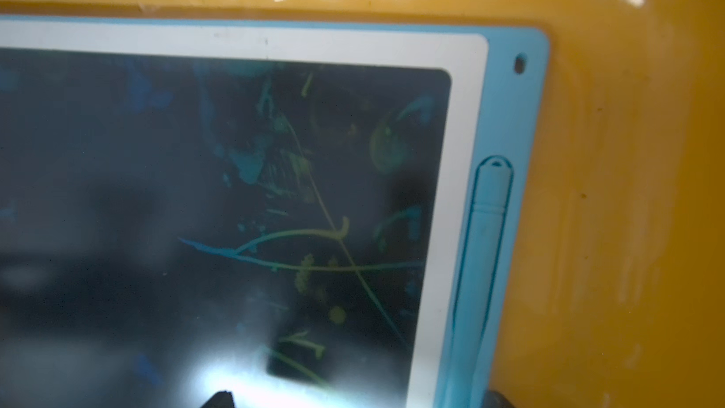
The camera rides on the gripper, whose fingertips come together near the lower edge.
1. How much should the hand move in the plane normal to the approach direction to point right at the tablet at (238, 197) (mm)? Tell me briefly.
Go 41mm left and 55mm up.
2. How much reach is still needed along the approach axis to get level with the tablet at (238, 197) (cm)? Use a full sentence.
The approach depth from the fingertips to the tablet at (238, 197) is about 3.0cm.
